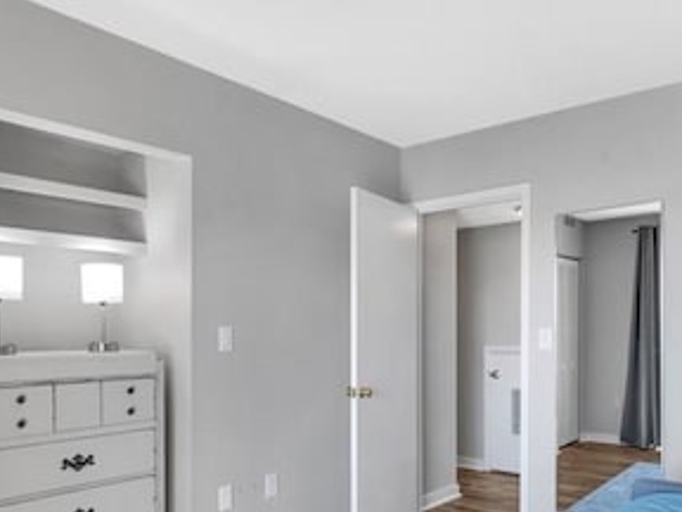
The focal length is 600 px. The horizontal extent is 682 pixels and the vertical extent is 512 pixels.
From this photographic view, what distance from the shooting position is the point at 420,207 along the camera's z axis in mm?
3992

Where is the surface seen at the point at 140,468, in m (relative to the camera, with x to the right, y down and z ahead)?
(-0.89, 0.96, 2.58)

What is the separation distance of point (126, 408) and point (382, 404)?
1467 millimetres

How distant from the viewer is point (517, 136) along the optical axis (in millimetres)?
3548

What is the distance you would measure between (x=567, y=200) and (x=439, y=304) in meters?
1.34

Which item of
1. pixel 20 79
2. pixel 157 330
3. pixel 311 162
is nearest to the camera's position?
pixel 20 79

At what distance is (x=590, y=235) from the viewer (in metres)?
3.27

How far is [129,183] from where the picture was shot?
312 cm

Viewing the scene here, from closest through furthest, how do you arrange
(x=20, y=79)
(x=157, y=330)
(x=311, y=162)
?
(x=20, y=79) → (x=157, y=330) → (x=311, y=162)

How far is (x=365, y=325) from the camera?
10.9 feet

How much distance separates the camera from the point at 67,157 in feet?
9.86

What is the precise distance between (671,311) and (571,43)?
1341 millimetres

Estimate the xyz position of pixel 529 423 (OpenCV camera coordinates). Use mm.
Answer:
(1064, 952, 3229)

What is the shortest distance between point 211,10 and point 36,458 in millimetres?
1868

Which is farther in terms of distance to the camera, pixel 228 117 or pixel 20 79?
pixel 228 117

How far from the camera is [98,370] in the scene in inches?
98.2

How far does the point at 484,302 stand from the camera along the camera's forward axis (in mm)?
4864

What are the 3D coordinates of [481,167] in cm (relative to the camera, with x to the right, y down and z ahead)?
(86, -51, 368)

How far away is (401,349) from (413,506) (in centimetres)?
102

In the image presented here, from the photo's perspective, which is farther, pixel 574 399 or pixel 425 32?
pixel 574 399

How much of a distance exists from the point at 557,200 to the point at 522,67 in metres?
0.78

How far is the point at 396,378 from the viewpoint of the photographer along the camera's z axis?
3575 mm
